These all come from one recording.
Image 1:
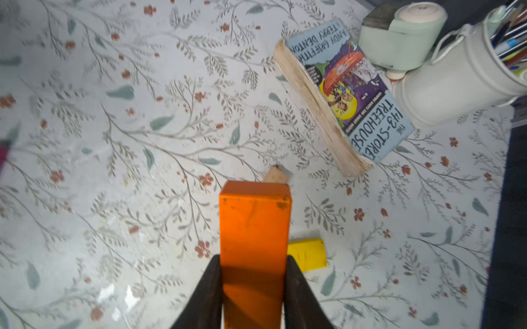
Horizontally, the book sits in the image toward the right.
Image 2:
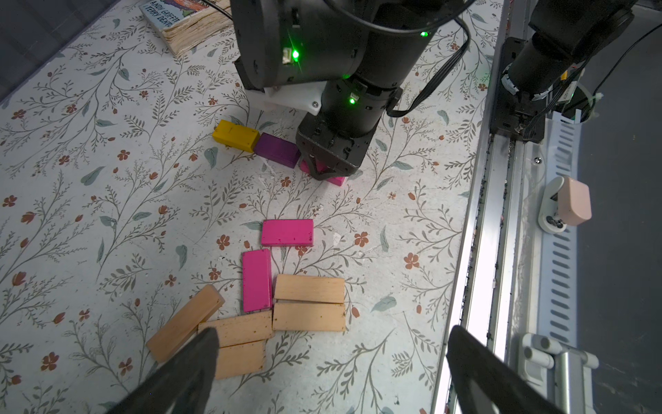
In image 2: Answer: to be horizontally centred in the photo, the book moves right.
